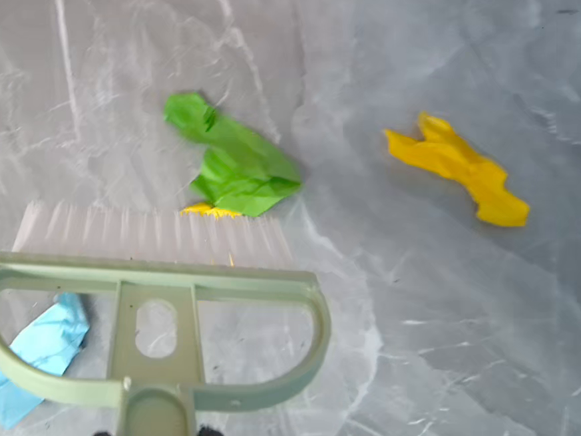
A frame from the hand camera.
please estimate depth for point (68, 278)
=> That's 10.2 cm.
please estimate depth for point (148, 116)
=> That's 30.7 cm.
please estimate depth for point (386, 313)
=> That's 29.7 cm.
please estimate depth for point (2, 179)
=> That's 28.4 cm.
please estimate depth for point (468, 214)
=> That's 31.6 cm.
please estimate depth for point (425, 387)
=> That's 29.0 cm.
